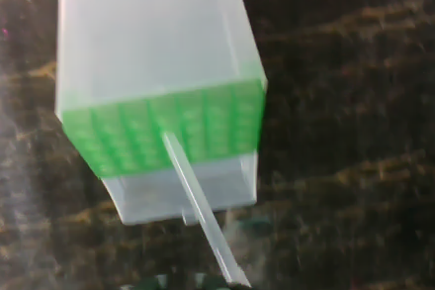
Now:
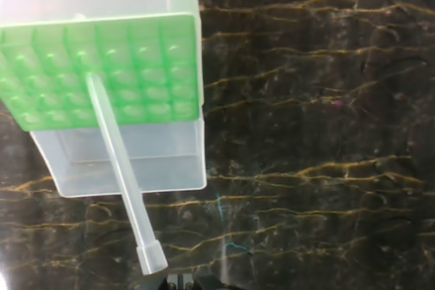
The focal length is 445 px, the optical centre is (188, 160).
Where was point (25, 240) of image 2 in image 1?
[88, 262]
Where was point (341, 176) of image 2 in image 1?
[376, 174]
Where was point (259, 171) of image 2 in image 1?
[300, 178]
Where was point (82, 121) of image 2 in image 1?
[150, 165]
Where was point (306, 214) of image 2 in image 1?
[346, 211]
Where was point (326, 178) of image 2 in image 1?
[362, 177]
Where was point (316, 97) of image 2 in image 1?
[350, 108]
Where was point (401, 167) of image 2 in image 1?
[431, 160]
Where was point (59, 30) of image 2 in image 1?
[143, 104]
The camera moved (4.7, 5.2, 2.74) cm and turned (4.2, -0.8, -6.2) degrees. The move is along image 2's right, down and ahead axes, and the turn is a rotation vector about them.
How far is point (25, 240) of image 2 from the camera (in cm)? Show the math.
Same point in image 1: (88, 262)
Lens distortion: small
Corrected for the turn = (88, 262) rotated by (-4.2, 0.8, 6.2) degrees = (80, 285)
Shift in x = 80 - 25 = 55 px
Pixels from centre = 80 - 188 = -108 px
Depth = (focal length * move right - pixels from centre * move ahead) / shift = (445 * 4.7 - (-108) * 2.74) / 55 = (2091.5 - (-295.92)) / 55 = 2387.42 / 55 = 43.4 cm
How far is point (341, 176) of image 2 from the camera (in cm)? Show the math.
Same point in image 1: (376, 174)
Lens distortion: small
Corrected for the turn = (376, 174) rotated by (-4.2, 0.8, 6.2) degrees = (380, 228)
Shift in y = 228 - 176 = 52 px
Pixels from centre = 228 - 160 = 68 px
Depth = (focal length * move down - pixels from centre * move ahead) / shift = (445 * 5.2 - 68 * 2.74) / 52 = (2314 - 186.32) / 52 = 2127.68 / 52 = 40.9 cm
